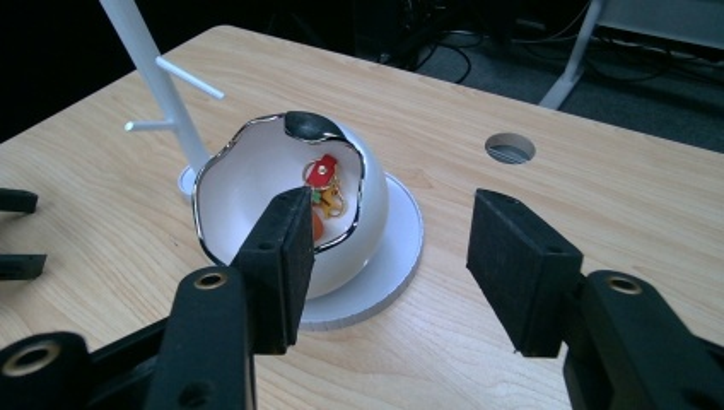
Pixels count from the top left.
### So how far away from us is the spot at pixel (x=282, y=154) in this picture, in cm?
30.2 centimetres

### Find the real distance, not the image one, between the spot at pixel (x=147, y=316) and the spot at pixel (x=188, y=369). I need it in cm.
29.1 centimetres

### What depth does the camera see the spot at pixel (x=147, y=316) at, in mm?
293 millimetres

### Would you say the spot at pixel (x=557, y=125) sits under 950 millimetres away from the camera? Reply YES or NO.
YES

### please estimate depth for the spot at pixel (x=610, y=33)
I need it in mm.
1646 millimetres

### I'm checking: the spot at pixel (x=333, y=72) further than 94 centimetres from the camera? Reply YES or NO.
NO

